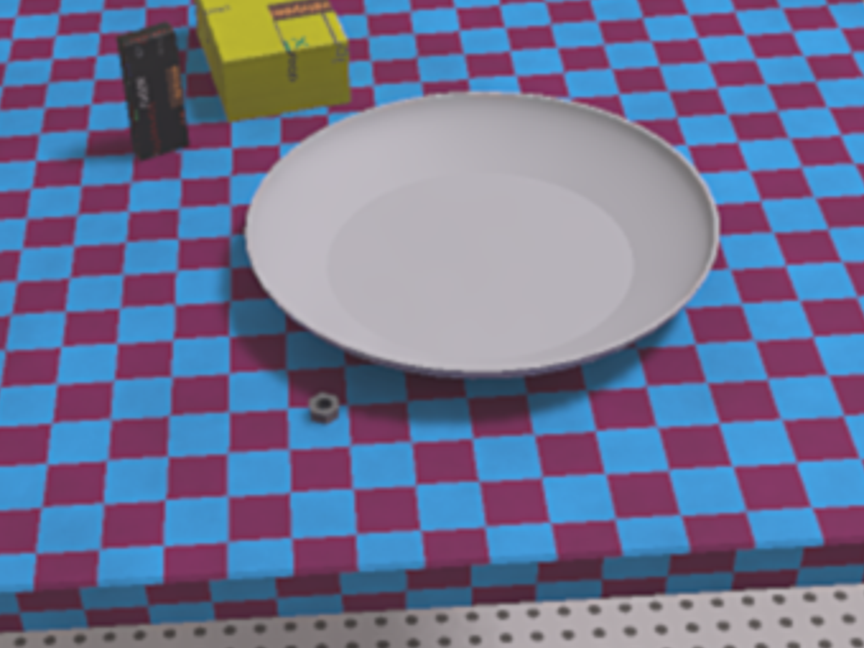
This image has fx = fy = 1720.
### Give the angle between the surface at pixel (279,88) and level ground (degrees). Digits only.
90

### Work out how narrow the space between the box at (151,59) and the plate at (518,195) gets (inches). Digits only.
3.1

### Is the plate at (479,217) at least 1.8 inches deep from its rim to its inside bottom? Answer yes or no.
no

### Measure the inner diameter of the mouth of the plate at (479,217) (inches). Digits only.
8.9

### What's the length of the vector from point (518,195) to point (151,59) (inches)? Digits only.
8.2

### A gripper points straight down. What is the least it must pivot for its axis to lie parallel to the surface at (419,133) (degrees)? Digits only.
57

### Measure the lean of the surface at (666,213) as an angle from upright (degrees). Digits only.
60

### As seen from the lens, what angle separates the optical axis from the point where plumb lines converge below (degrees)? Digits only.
51

